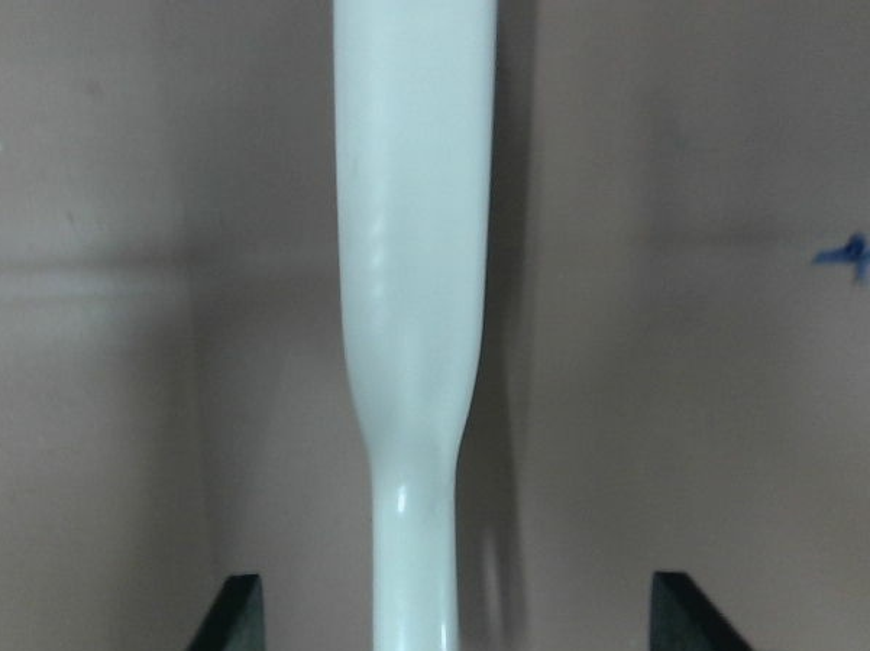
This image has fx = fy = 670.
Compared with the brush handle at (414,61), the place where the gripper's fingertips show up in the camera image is lower.
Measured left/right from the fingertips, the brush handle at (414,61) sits 0.5 inches to the left.
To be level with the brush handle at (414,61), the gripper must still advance 0.7 inches.
